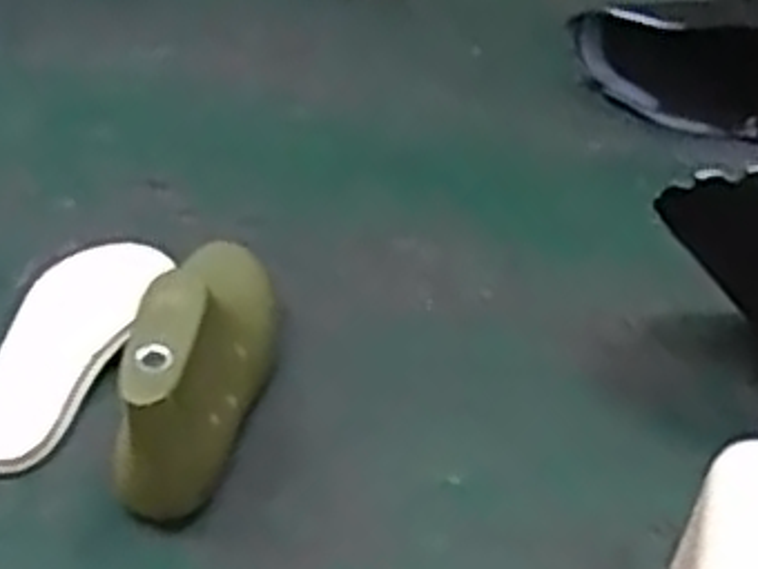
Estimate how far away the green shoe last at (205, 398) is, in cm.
61.1
